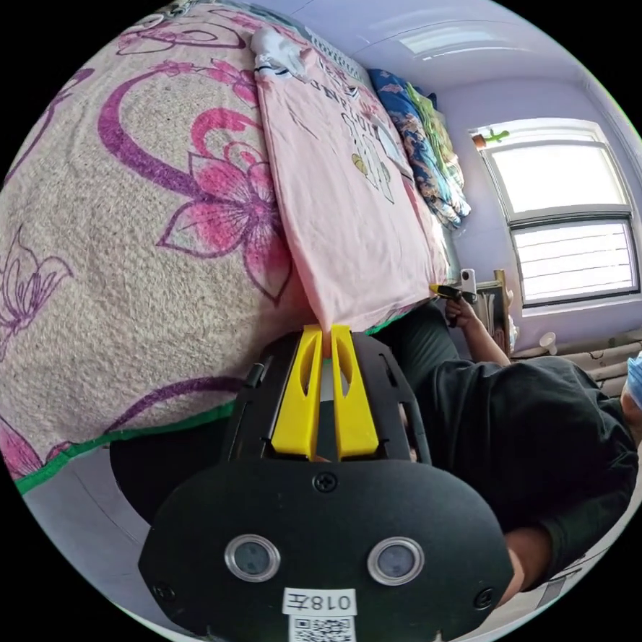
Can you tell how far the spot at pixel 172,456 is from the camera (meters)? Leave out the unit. 0.124
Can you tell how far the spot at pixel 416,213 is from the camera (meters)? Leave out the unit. 0.668
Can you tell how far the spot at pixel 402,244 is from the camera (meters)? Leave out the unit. 0.462
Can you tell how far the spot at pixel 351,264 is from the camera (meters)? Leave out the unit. 0.275
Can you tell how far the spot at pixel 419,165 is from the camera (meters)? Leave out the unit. 0.844
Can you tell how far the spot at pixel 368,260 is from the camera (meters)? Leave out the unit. 0.315
